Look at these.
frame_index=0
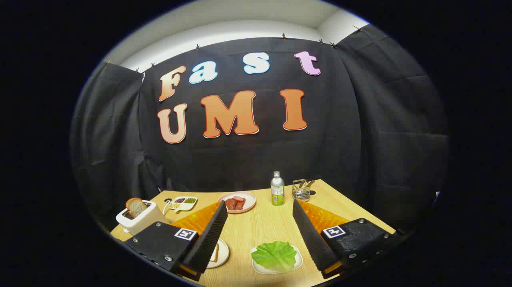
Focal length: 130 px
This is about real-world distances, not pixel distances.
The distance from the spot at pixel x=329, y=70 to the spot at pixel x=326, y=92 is twenty-four centimetres.
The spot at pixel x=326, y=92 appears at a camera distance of seventy-four centimetres.
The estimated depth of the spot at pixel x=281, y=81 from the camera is seventy-three centimetres.
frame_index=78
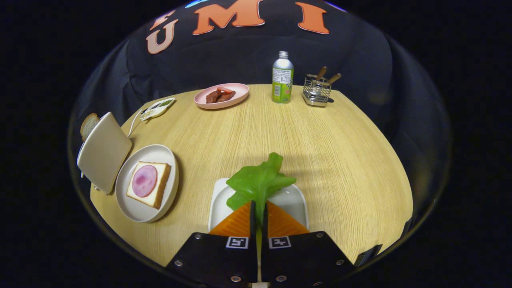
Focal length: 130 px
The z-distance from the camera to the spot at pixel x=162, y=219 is fourteen centimetres.
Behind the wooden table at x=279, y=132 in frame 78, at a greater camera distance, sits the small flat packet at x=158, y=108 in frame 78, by eleven centimetres.
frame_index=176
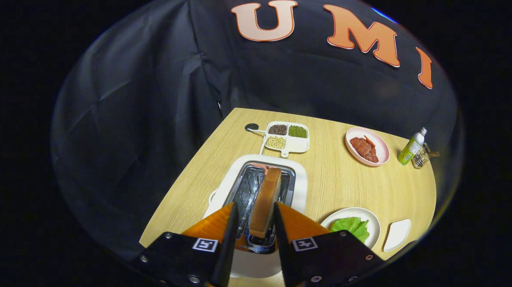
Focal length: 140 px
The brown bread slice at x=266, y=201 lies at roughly thirteen centimetres from the camera.
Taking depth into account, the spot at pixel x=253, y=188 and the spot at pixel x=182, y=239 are fourteen centimetres apart.
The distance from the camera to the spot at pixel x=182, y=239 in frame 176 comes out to six centimetres.
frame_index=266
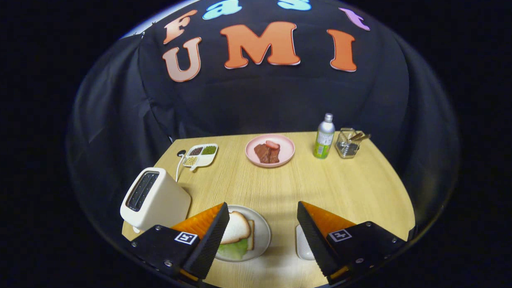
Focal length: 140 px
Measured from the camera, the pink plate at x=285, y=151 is fifty-five centimetres away.
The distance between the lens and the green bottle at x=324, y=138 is forty-three centimetres.
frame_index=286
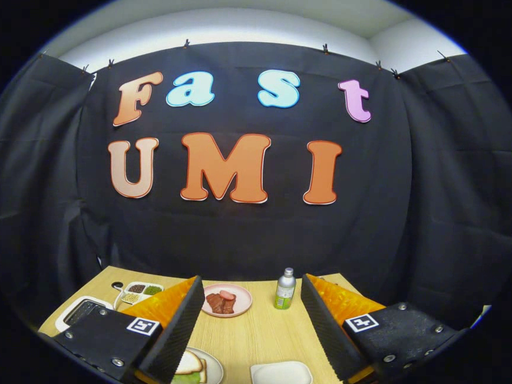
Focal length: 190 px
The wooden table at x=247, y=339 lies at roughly thirty-nine centimetres from the camera.
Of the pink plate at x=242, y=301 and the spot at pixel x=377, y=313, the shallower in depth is the spot at pixel x=377, y=313.
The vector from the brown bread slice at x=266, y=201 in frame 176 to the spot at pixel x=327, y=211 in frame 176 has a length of twenty-five centimetres.
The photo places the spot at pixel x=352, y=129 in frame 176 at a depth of forty-eight centimetres.
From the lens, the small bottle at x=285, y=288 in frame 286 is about fifty-one centimetres away.
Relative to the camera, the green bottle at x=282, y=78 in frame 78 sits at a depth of thirty-two centimetres.
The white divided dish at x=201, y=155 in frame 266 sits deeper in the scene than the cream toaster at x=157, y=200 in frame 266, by thirty-three centimetres.
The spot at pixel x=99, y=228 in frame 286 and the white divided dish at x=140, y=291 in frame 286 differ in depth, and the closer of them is the white divided dish at x=140, y=291 in frame 286.
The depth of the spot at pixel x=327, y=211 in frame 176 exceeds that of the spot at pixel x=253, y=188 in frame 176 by eight centimetres.
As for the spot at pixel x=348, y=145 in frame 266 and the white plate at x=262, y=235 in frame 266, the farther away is the spot at pixel x=348, y=145 in frame 266.
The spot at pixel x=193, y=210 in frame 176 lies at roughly twenty-eight centimetres from the camera.
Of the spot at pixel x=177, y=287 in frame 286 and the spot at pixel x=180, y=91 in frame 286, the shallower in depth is the spot at pixel x=177, y=287 in frame 286.
